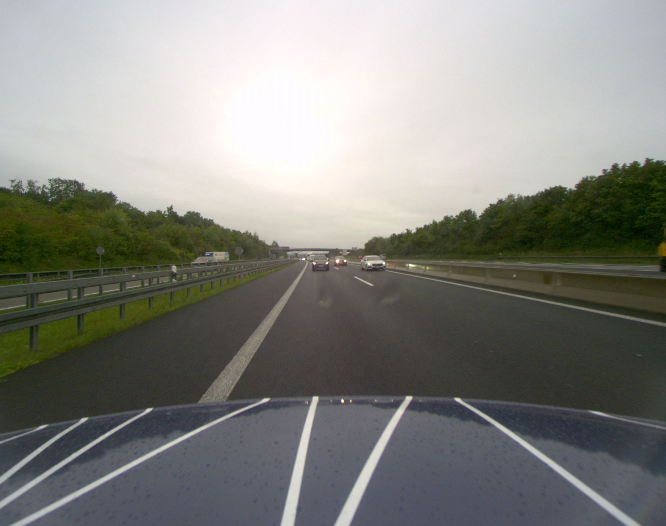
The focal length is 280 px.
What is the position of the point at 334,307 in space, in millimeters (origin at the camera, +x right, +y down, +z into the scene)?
(-11, 1429, 8866)

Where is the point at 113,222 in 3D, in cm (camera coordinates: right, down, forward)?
(-2553, -467, 3041)

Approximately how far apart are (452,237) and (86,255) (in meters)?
72.7

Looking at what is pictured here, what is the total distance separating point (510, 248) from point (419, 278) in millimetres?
46777

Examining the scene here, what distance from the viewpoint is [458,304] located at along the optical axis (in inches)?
353

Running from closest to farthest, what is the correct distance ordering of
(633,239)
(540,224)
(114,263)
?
(114,263) → (633,239) → (540,224)

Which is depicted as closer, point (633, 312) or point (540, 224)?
point (633, 312)

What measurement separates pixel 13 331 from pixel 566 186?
211 feet

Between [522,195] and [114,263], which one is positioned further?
[522,195]

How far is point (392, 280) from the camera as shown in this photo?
17.0m

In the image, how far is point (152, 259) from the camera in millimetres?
35040

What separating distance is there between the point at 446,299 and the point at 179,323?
27.9ft

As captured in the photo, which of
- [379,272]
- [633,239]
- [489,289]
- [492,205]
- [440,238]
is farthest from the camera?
[440,238]

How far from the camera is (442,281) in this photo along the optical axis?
52.6 ft

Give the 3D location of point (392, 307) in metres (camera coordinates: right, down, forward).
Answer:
(1.82, 1.39, 8.80)

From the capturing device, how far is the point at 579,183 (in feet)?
142

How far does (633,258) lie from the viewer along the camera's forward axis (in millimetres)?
33078

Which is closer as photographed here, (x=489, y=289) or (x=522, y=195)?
(x=489, y=289)

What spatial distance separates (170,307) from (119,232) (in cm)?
2943

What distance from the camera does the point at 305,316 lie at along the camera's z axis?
7636 mm

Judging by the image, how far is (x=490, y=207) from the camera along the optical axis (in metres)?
64.6

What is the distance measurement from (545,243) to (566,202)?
6.76 meters

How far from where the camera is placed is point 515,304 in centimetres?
883
